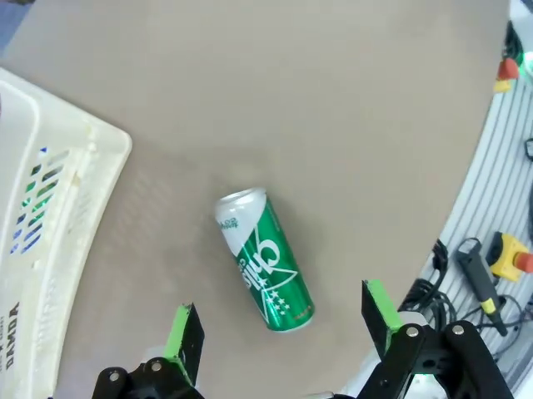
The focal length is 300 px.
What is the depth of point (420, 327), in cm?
9.6
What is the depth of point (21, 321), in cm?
17.3
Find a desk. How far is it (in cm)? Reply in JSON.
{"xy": [333, 109], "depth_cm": 29.9}
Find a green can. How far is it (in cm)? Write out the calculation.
Location: (264, 258)
Endpoints: (240, 272), (290, 249)
Apparent span = √((290 - 240)² + (272 - 249)²) = 55 px
True span ≈ 4.9 cm
Distance from the camera = focal length · true span / apparent span = 300 · 4.9 / 55 = 26.7 cm
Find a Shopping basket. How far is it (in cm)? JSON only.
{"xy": [50, 250], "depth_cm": 19.0}
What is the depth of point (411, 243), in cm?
32.6
